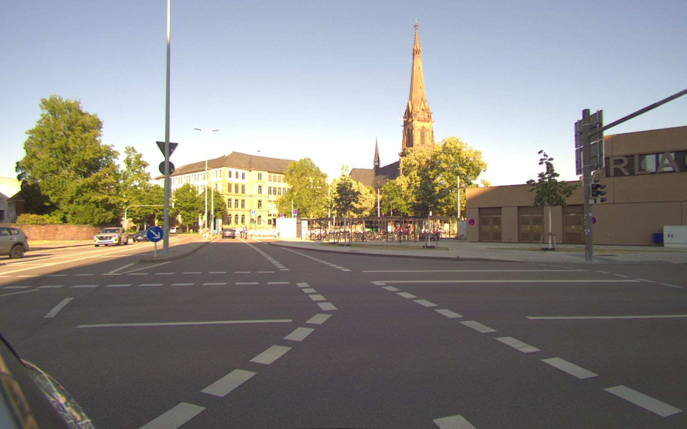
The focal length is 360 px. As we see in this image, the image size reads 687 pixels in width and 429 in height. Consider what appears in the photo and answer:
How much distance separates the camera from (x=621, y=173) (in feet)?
80.3

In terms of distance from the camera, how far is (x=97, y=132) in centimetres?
6284

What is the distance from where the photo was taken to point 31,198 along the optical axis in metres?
67.9

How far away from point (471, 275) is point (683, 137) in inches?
908

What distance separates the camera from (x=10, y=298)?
6.87m

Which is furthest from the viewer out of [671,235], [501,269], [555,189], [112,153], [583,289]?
[112,153]

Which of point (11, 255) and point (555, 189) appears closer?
point (11, 255)

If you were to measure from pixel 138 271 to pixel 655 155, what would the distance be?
3035cm

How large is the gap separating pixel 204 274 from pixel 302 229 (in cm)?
4066

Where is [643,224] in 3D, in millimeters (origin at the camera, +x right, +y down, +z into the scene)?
(20149, 709, 23536)

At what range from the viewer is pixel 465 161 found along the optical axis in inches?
2843

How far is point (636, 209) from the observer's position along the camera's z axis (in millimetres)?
23808

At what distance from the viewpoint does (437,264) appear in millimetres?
13671

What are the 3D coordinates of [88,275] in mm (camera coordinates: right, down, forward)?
(-6918, 1683, 9901)

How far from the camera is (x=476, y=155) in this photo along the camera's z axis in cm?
7536

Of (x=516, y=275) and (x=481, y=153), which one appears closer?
(x=516, y=275)

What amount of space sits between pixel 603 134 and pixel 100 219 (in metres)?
61.7

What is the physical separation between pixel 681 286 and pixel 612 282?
137 centimetres

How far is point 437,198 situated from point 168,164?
17.6 m

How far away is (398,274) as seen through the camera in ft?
33.0

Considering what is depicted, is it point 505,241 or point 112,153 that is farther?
point 112,153

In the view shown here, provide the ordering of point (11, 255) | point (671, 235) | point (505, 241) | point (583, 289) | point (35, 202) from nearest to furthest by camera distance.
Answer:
point (583, 289), point (11, 255), point (671, 235), point (505, 241), point (35, 202)

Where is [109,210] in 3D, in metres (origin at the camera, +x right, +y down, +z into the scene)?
(-36.47, -0.51, 56.90)
